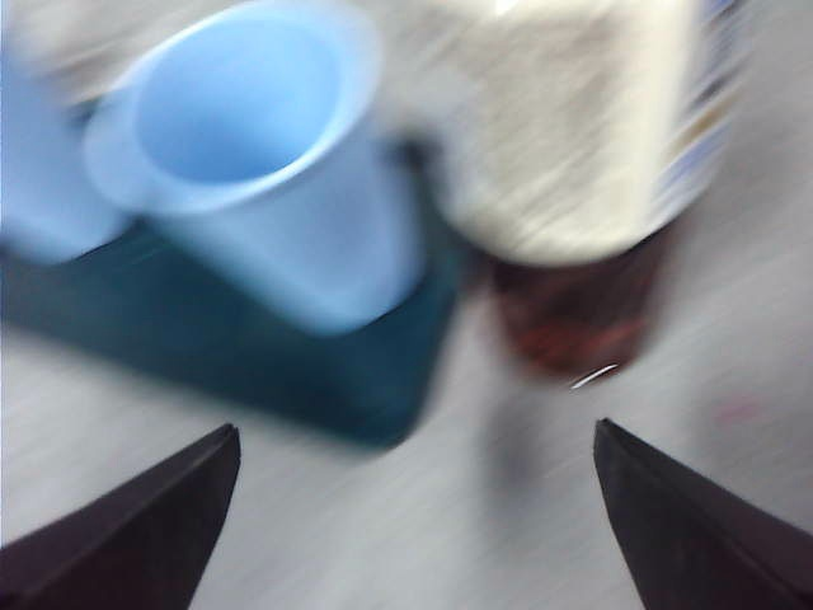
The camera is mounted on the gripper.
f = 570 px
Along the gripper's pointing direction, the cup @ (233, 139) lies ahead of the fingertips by 4.9 inches.
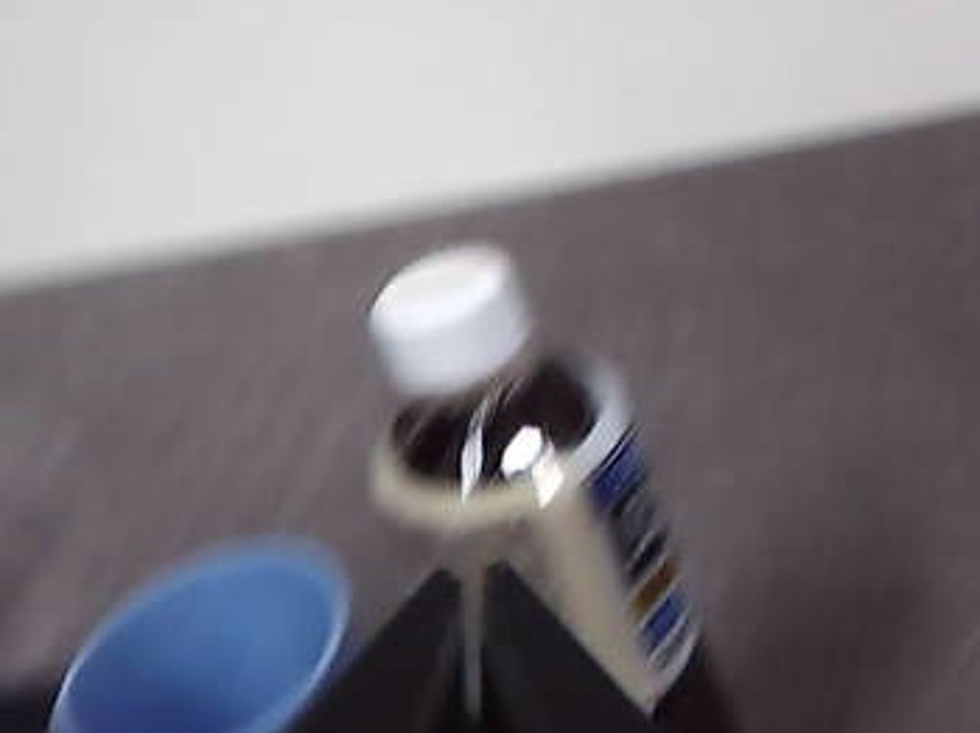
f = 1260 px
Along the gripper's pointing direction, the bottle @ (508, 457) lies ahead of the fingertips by 5.2 inches.
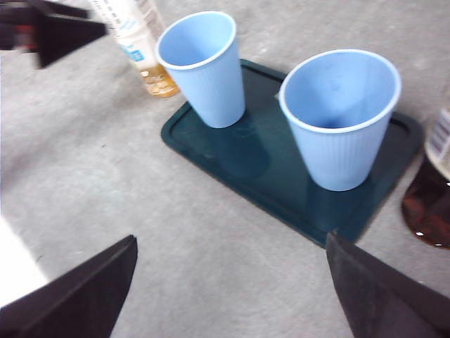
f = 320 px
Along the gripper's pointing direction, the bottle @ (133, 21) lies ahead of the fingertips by 11.2 inches.
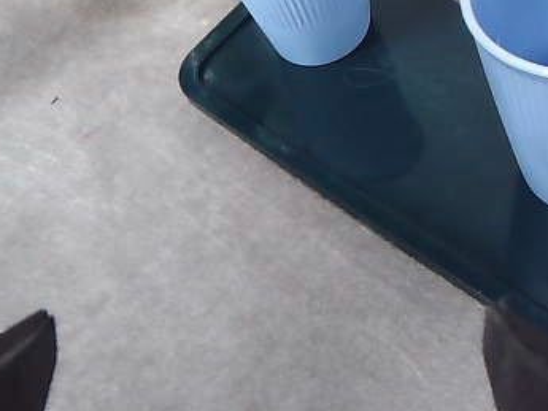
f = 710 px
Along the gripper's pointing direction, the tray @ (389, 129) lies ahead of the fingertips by 8.9 inches.
